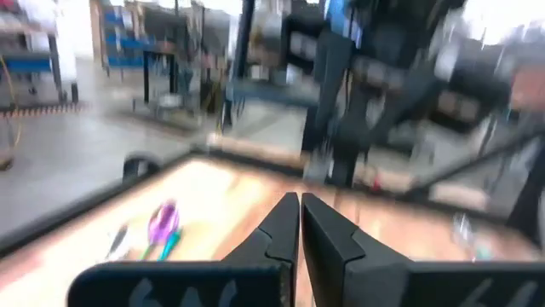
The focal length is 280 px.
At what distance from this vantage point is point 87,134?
314.2cm

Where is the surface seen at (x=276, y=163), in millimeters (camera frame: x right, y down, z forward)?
(4, 18, 689)

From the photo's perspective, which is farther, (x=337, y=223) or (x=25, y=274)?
(x=25, y=274)

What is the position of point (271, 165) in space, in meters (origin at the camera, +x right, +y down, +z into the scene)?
(-0.009, 0.024, 0.679)

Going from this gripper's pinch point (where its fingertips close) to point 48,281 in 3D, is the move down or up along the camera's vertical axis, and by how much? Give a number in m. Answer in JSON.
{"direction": "down", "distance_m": 0.122}

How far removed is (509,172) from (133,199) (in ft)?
2.384

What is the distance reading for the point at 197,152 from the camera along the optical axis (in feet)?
2.308

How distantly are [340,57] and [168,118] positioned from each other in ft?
14.044

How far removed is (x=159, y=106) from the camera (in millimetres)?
4284

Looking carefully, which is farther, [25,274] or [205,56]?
[205,56]

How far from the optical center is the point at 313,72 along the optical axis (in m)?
0.255

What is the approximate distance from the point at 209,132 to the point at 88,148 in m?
1.424

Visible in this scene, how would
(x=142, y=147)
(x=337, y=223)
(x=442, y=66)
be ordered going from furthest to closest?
(x=142, y=147)
(x=442, y=66)
(x=337, y=223)

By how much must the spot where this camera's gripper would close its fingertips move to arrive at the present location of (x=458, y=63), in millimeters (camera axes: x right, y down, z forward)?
(129, -89, 97)

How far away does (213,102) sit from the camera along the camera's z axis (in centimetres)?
453.1

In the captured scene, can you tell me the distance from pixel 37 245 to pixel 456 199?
769mm

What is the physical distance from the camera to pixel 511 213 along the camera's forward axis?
55.3cm

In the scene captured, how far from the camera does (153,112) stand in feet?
13.935

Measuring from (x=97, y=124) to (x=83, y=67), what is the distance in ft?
7.455

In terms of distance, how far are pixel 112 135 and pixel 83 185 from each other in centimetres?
127.3

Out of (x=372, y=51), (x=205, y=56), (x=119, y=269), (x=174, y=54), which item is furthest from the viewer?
(x=205, y=56)

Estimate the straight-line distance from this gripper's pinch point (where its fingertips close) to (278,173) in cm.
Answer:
55.8

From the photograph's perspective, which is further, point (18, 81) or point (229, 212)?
point (18, 81)

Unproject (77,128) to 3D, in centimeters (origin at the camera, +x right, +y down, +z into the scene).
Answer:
(-237.1, -33.2, 327.5)

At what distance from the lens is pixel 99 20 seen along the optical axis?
16.141 feet

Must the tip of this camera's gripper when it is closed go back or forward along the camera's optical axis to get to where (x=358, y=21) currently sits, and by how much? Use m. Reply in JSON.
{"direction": "forward", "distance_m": 0.112}

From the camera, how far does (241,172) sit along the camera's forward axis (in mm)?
650
